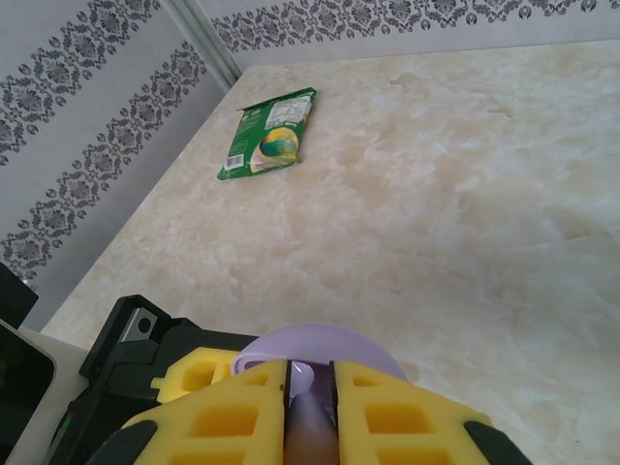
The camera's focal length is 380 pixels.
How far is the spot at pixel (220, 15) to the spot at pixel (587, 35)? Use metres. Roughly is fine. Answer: Around 0.56 m, point to point.
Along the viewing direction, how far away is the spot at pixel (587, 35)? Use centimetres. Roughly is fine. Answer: 42 cm or so.
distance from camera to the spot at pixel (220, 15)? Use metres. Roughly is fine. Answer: It's roughly 0.68 m from the lens.
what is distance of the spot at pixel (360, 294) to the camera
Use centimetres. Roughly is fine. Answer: Estimated at 37 cm.
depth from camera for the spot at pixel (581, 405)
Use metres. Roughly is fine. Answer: Its depth is about 0.25 m.
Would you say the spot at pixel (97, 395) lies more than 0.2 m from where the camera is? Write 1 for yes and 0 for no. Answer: 0
